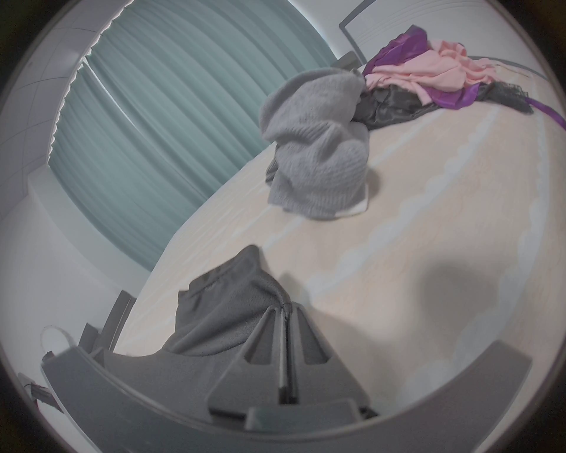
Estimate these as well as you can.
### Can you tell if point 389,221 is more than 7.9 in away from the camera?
no

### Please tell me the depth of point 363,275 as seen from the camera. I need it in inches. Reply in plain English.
3.1 in from the camera.

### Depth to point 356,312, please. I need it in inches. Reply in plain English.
2.7 in.

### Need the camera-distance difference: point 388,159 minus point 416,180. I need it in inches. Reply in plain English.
Something like 1.4 in.

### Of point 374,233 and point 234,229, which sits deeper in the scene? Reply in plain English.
Point 234,229 is the farther one.

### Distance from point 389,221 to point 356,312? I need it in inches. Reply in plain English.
~2.4 in

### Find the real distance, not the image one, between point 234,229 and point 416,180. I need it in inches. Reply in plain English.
Around 9.7 in, point to point.

